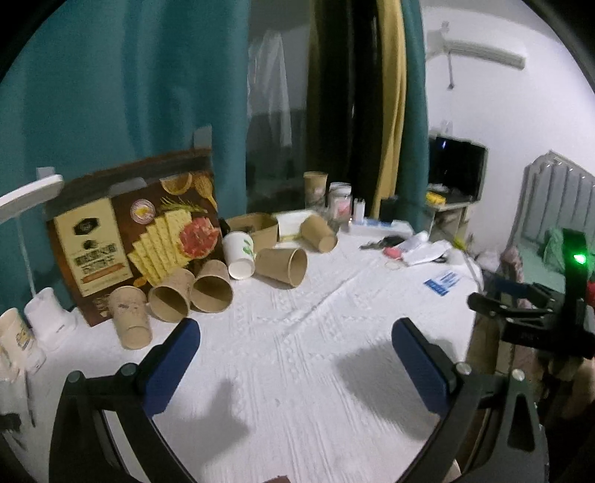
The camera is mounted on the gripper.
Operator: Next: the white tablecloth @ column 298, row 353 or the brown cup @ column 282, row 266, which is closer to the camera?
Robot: the white tablecloth
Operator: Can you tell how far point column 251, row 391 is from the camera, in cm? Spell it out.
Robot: twenty-four centimetres
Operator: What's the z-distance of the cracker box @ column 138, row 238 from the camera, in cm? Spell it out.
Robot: thirty-two centimetres
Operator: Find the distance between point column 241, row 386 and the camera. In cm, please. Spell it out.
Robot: twenty-five centimetres
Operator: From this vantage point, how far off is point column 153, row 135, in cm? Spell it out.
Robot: thirty-nine centimetres
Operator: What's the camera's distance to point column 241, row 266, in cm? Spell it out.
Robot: forty-four centimetres
